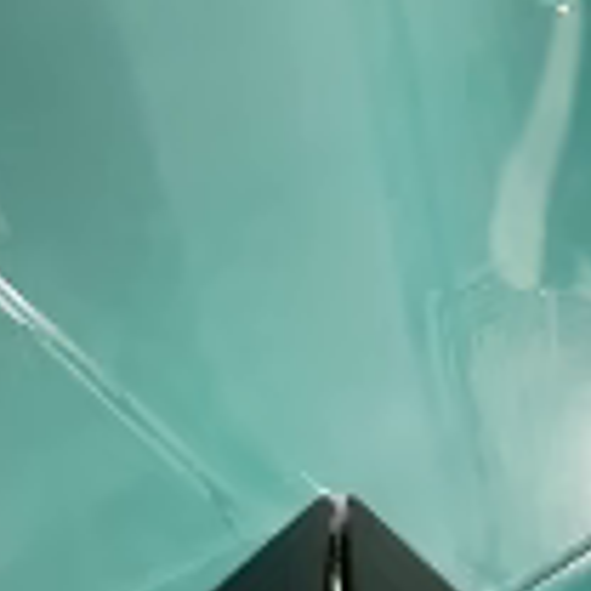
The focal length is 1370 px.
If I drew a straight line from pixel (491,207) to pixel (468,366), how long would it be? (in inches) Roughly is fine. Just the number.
2
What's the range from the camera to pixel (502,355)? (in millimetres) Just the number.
372
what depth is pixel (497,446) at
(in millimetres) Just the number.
383
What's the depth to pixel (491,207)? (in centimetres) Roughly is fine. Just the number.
35
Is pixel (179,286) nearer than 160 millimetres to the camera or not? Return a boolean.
False
